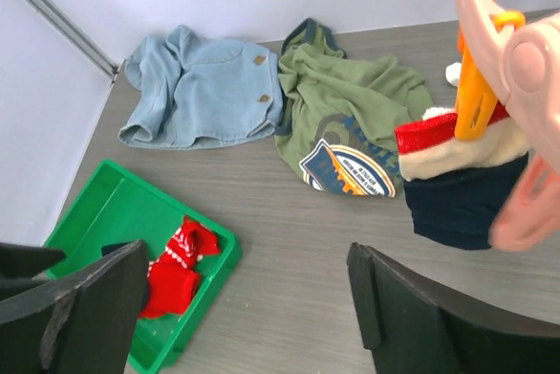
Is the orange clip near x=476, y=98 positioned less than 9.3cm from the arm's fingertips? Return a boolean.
false
